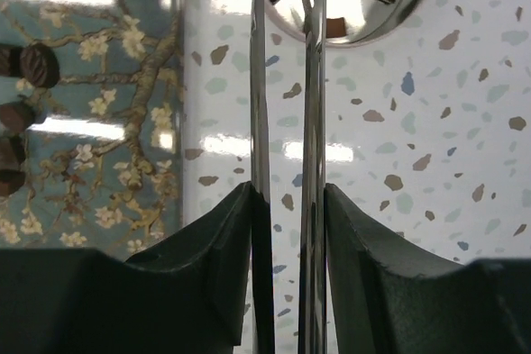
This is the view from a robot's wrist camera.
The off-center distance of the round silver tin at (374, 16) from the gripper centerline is 3 inches right.
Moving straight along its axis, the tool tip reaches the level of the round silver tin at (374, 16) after 8 inches.
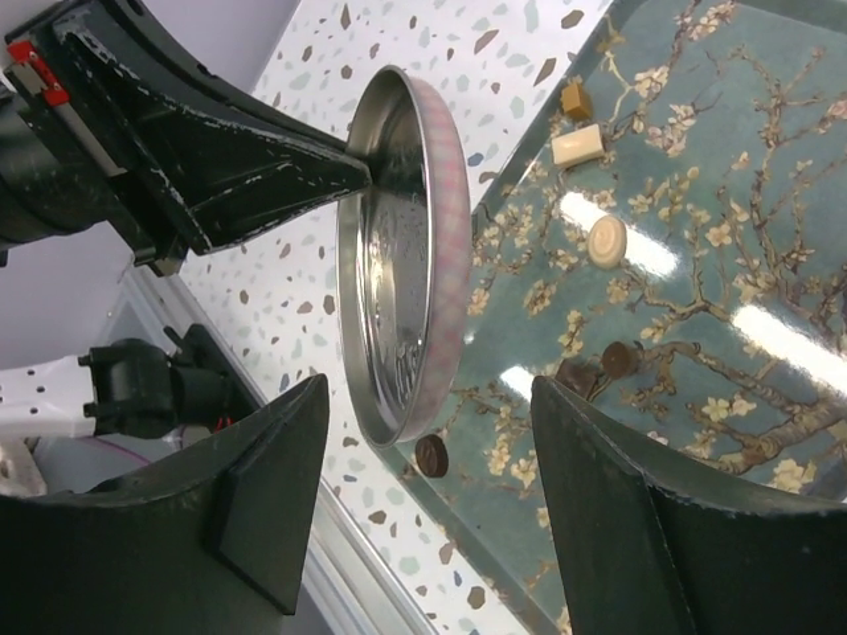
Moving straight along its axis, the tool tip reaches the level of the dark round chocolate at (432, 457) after 4 inches.
